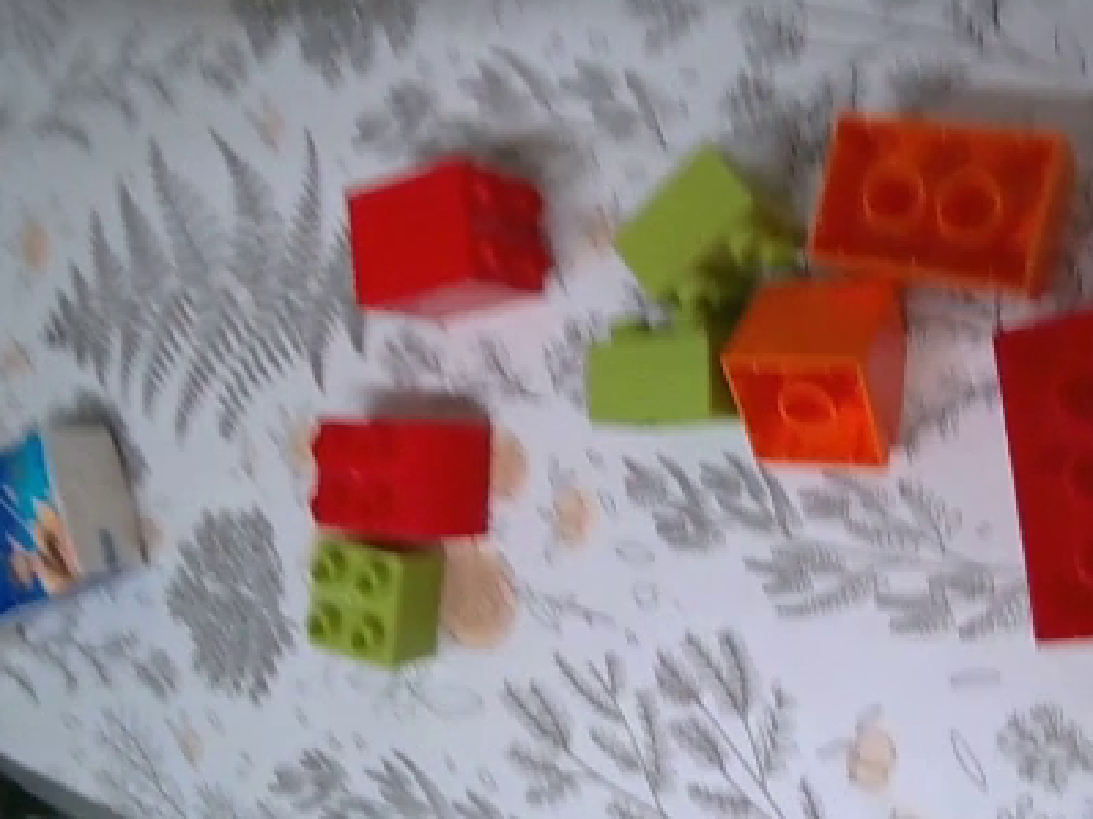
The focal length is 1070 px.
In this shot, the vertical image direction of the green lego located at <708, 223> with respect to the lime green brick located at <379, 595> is up.
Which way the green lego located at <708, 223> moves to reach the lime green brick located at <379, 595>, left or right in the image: left.
